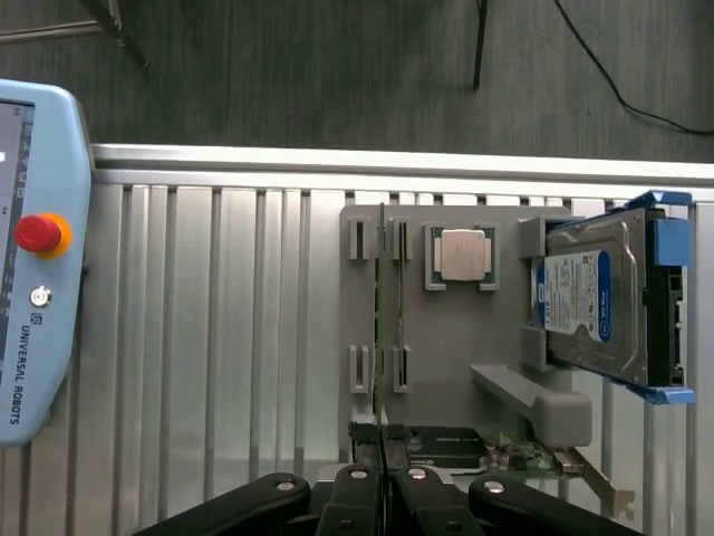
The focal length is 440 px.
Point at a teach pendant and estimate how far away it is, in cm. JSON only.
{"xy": [35, 245], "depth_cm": 33.1}
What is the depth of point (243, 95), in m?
1.239
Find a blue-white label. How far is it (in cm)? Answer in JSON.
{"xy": [590, 295], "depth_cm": 29.3}
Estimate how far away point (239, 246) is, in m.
0.390
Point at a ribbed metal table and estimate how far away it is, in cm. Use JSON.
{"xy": [223, 336], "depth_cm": 38.7}
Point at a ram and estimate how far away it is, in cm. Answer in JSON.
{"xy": [379, 323], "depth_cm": 38.0}
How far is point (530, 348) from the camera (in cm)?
37.1
